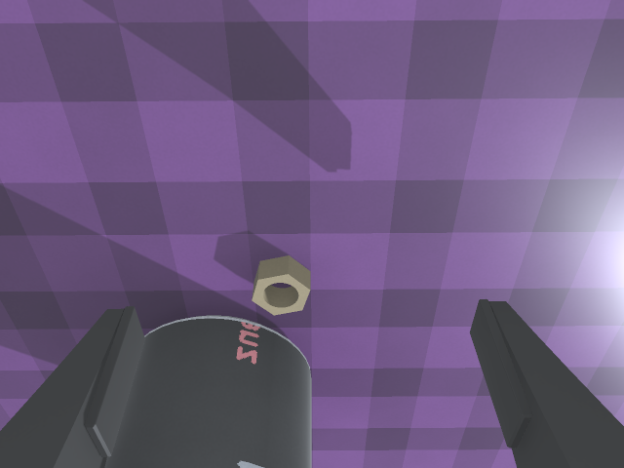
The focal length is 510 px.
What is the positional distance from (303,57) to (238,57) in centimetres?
1.5

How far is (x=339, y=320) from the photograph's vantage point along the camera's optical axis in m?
0.175

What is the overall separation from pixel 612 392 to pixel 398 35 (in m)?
0.170

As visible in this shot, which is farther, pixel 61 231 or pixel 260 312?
pixel 260 312

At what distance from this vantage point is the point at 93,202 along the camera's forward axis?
144mm

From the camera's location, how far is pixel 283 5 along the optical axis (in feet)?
0.364

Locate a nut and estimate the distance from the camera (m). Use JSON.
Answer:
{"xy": [281, 295], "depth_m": 0.162}

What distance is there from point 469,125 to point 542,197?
33mm

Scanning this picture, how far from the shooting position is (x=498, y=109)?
12.6 cm

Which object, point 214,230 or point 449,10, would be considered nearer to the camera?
point 449,10

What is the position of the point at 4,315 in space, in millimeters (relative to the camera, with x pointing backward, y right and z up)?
(-173, -104, -27)

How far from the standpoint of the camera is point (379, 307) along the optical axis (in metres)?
0.171

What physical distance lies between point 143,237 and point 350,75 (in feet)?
0.252

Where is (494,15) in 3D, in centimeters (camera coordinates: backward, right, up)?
(-11.2, 4.0, 4.8)

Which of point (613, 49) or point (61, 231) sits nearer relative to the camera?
point (613, 49)

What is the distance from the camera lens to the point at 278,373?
161 mm

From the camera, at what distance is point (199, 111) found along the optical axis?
126 mm

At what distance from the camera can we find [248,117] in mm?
127
